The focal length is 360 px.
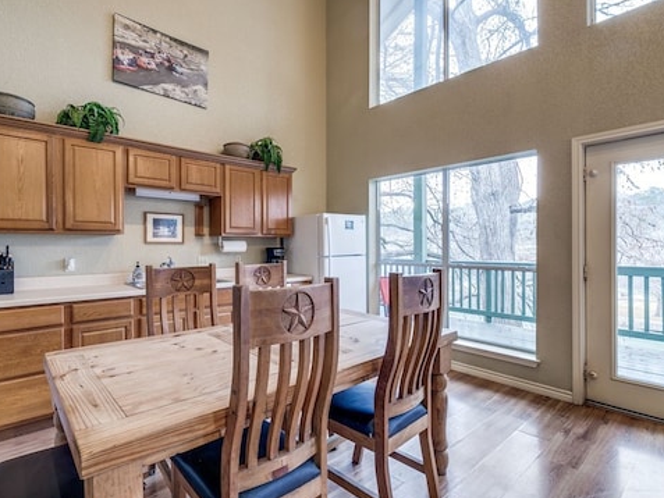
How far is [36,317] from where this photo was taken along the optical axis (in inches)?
86.9

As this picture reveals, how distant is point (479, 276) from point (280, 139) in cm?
283

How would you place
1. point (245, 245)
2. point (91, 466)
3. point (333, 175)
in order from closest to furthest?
point (91, 466), point (245, 245), point (333, 175)

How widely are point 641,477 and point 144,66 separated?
15.5 ft

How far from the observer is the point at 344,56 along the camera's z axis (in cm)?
478

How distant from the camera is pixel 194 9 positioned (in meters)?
3.73

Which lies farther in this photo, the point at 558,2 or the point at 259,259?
the point at 259,259

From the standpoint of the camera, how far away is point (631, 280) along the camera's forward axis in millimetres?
2793

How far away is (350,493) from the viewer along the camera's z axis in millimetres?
1643

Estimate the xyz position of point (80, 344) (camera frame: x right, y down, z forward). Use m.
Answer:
(-1.80, 0.68, 2.40)

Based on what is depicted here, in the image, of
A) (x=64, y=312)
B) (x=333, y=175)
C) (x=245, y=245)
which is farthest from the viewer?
(x=333, y=175)

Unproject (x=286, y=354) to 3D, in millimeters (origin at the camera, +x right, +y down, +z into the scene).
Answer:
(-140, 308, 1042)

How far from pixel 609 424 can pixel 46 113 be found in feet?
15.8

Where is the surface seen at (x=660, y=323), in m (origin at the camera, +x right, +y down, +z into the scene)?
(2.29, 0.52, 2.72)

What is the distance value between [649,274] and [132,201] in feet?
13.8

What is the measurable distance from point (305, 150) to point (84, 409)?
4.19 meters

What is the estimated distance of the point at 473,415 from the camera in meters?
2.69

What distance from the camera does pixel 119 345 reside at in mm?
1560

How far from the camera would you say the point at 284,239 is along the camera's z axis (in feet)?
14.6

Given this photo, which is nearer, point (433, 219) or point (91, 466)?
point (91, 466)

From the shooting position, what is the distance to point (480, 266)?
12.4 feet

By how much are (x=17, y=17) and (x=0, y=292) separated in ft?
7.11

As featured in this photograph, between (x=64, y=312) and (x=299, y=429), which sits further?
(x=64, y=312)
